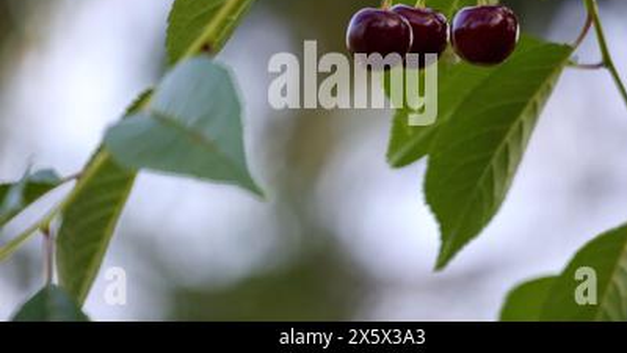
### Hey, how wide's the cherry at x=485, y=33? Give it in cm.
2.0 centimetres

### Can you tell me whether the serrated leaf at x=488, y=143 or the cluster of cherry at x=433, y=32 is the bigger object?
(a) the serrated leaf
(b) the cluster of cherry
(a) the serrated leaf

